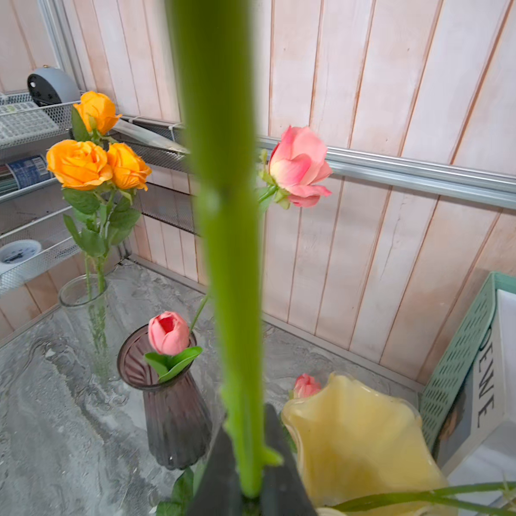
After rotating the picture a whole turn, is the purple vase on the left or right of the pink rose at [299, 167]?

left

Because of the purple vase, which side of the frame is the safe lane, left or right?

right

